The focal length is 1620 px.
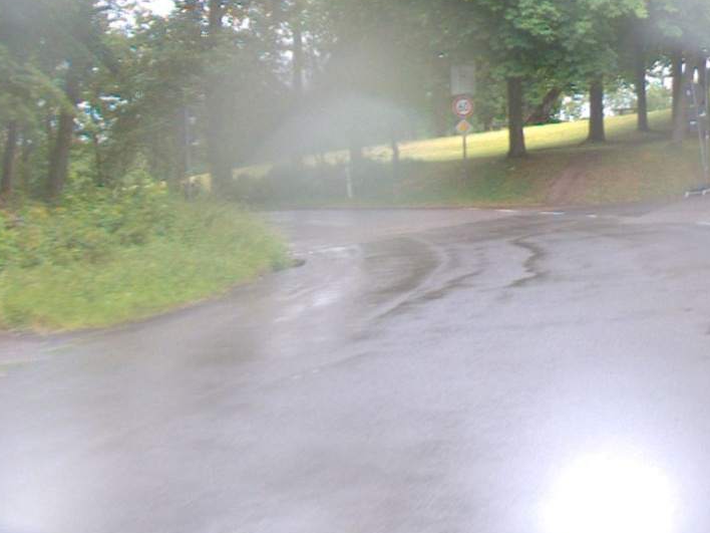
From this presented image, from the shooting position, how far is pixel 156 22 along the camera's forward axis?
64.0 metres

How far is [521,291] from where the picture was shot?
19.1 m

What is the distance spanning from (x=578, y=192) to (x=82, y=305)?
2777 cm

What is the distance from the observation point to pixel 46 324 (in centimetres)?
1786

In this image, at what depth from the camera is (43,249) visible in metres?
22.8

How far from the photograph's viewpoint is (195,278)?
78.7 feet

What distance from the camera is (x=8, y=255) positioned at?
2240 cm

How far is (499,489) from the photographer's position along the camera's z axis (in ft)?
25.0

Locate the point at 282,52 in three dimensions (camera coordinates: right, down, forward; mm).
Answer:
(-2629, -7440, 59801)

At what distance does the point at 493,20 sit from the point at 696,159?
7526mm

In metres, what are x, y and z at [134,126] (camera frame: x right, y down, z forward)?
(-9.61, -5.91, 73.57)

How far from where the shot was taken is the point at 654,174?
45546 mm

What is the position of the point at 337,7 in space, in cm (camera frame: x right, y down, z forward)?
(-57, -765, 5056)

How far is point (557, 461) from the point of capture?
818 centimetres

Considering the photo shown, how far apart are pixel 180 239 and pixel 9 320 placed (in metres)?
10.8

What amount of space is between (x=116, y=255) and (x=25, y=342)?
7495 millimetres

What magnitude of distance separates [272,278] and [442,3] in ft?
73.1

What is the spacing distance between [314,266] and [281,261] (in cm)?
67
